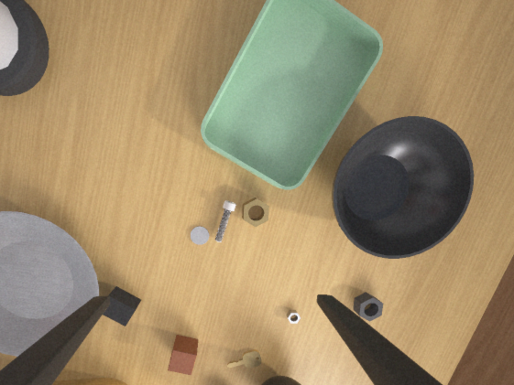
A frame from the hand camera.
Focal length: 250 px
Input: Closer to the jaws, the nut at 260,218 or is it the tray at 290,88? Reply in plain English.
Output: Measured against the nut at 260,218 and the tray at 290,88, the gripper tips sit closer to the nut.
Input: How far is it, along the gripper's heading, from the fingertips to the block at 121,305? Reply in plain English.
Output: In the gripper's forward direction, the gap from the tips to the block at 121,305 measures 13.8 cm.
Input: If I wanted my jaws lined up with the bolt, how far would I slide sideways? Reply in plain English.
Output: The sideways correction needed to align the end effector with the bolt is 1.0 cm right.
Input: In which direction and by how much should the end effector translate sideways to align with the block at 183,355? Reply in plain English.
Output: Measured sideways from the fingers, the position of the block at 183,355 is 3.4 cm left.
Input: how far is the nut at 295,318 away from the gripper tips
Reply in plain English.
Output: The distance separating the nut at 295,318 from the fingertips is 21.5 cm.
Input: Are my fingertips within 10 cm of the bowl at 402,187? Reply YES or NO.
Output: NO
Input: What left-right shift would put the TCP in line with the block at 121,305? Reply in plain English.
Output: The lateral offset of the block at 121,305 from the gripper fingertips is 9.8 cm left.
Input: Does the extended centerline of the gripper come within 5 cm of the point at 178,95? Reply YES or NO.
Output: NO
